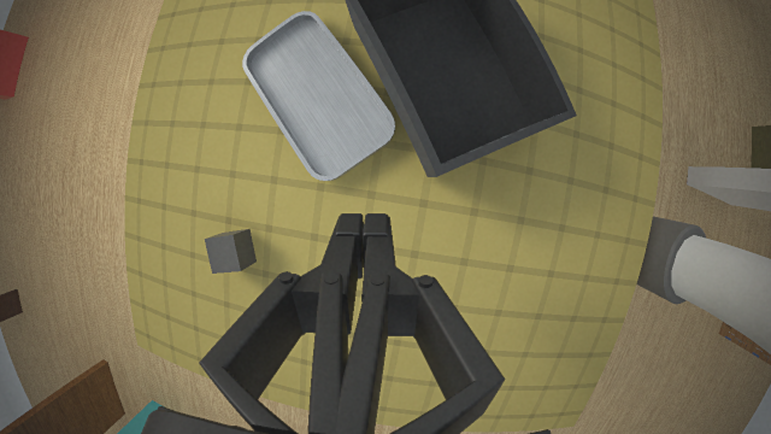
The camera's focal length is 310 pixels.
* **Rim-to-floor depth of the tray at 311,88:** 0.9 cm
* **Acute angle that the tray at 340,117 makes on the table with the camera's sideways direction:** 56 degrees
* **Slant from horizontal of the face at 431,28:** 0 degrees
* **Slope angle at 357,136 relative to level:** 0 degrees
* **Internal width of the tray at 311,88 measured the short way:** 7.0 cm
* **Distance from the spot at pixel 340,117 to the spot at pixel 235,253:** 13.7 cm
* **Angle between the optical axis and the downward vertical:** 8 degrees
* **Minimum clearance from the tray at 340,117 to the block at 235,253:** 7.7 cm
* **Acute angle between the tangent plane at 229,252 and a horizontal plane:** 1 degree
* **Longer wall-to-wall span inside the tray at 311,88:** 13.4 cm
